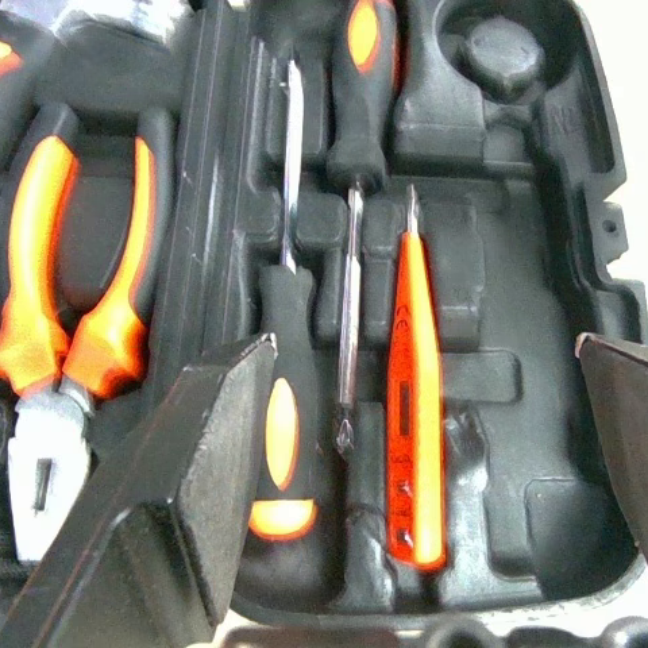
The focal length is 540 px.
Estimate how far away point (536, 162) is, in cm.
19.0
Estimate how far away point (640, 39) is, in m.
0.240
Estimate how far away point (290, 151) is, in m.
0.174
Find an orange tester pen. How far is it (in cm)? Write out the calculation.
Pixel: (413, 404)
Edges: (415, 191), (415, 567)
Size in pixels = 567 − 191 = 376 px
True size ≈ 11.2 cm
Depth = focal length × true size / size in pixels = 540 × 11.2 / 376 = 16.1 cm
